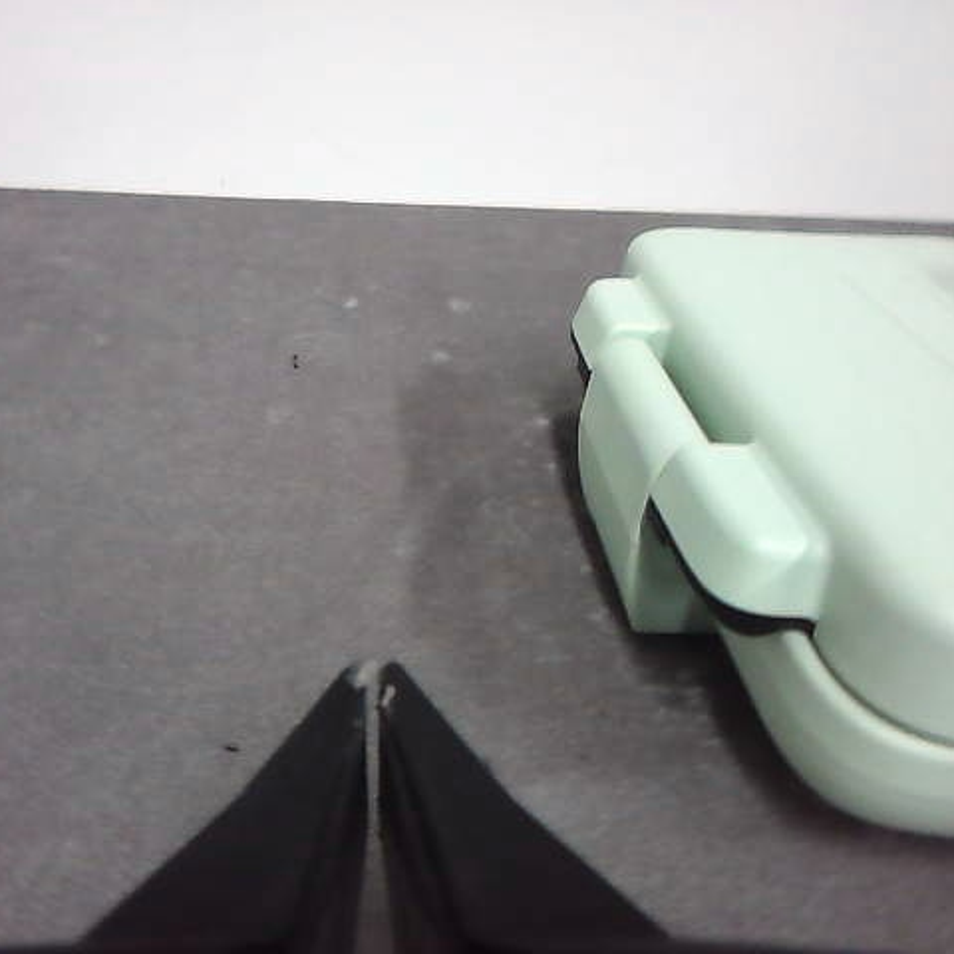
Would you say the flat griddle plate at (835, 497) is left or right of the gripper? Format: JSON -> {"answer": "right"}
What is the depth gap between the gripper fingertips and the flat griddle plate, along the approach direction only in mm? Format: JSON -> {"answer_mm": 99}
